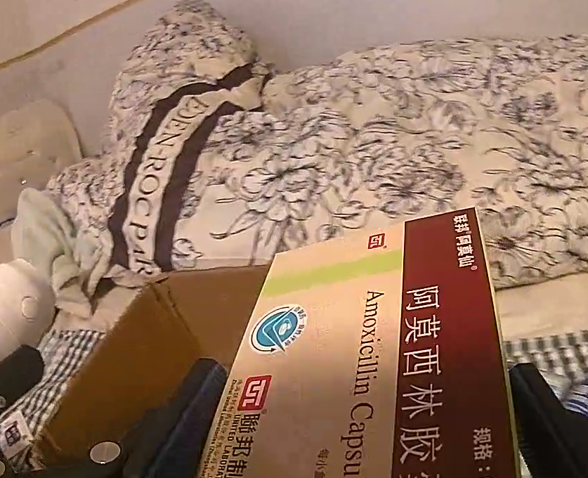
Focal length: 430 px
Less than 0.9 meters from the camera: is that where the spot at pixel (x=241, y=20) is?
No.
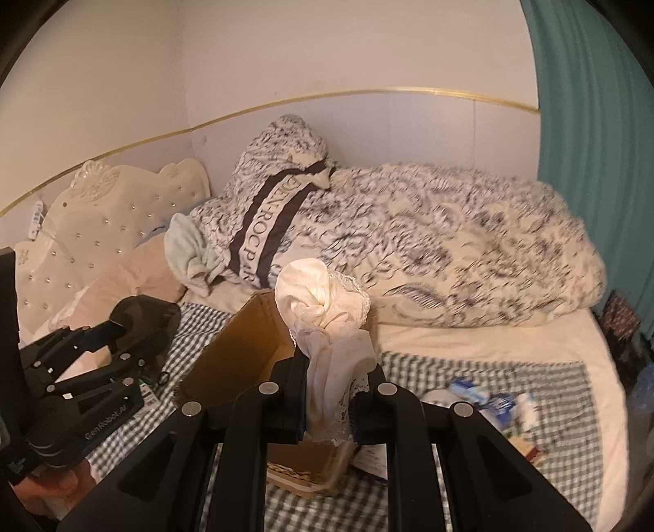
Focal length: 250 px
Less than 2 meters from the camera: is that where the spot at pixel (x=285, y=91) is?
Yes.
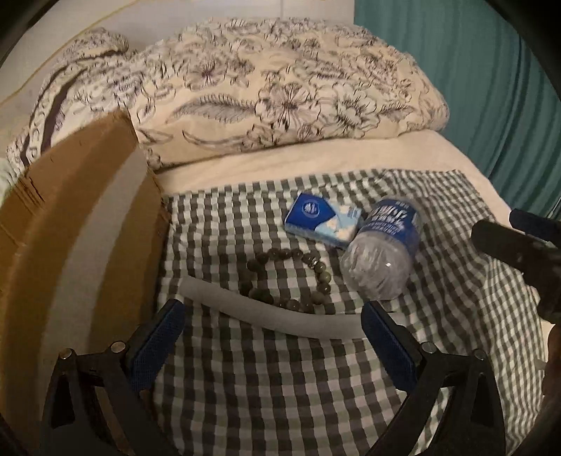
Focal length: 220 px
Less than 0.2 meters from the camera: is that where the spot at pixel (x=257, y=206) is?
No.
